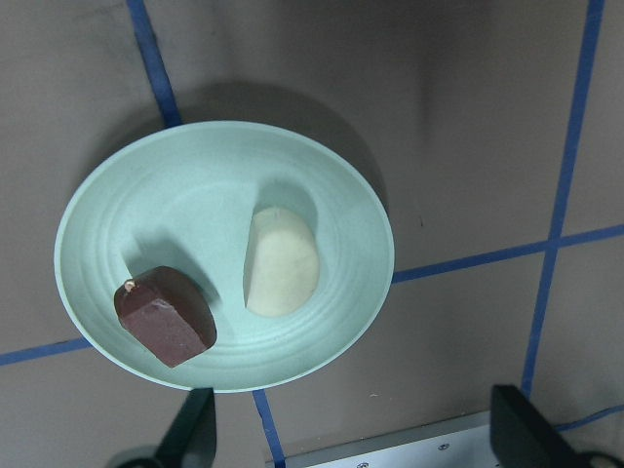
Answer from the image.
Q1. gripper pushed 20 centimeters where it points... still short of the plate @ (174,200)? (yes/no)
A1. no

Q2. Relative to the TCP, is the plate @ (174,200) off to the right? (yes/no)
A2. no

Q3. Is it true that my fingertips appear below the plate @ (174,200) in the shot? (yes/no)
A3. yes

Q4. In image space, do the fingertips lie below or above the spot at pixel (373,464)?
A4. above

